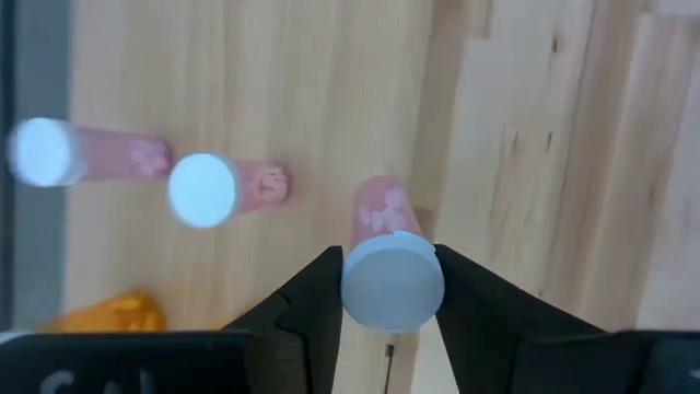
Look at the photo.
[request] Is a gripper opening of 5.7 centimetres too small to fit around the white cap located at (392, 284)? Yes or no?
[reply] no
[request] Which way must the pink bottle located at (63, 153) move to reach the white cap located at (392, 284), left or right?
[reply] right
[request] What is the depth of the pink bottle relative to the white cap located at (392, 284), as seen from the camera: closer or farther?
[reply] farther
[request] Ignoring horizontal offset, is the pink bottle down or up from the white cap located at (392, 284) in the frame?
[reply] up
